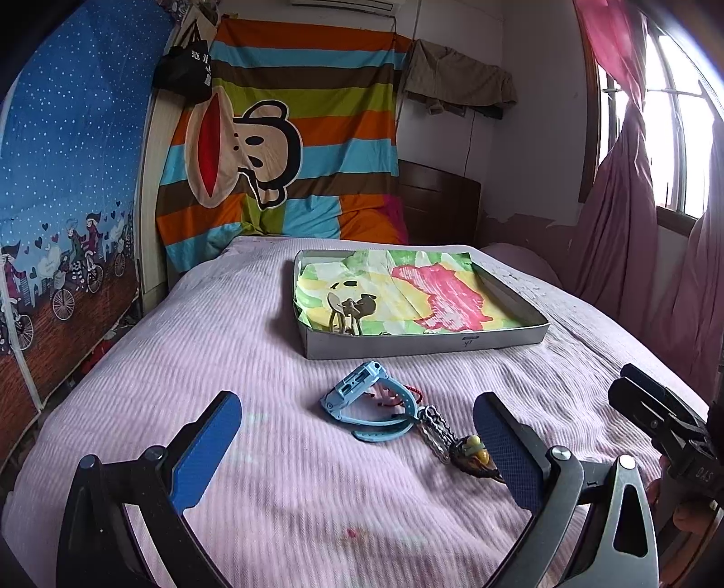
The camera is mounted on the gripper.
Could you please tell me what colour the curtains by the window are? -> The curtains are pink.
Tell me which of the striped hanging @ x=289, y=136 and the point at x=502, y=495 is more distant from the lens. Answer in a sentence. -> It would be the striped hanging @ x=289, y=136.
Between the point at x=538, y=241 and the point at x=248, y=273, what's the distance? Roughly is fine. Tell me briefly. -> Close to 1.45 m.
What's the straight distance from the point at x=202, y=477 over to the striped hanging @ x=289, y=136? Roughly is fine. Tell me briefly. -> Looks like 1.65 m.
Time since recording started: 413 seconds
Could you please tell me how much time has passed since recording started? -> 413 seconds have passed since recording started.
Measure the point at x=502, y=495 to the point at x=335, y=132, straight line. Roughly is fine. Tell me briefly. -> About 1.68 m apart.
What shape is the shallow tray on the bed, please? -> The tray is rectangular.
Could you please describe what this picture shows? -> A wide-angle view of a bedroom shows a bed with a pale pinkish cover, on which lie a shallow tray and a blue claw-like object with a chain, with gripper jaws in the foreground and a cartoon monkey hanging behind.
